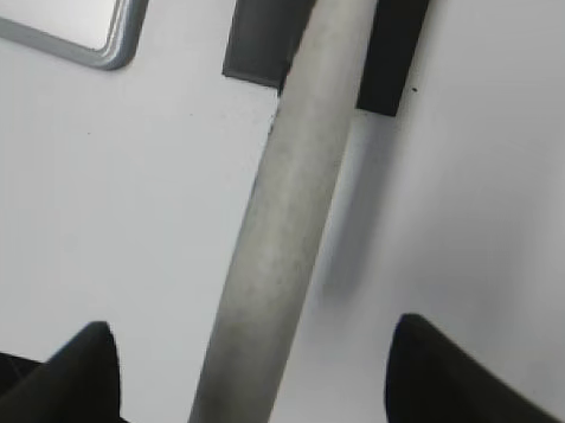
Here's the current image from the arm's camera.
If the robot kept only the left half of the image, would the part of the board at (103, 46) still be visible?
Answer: Yes
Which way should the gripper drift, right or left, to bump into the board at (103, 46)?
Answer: Left
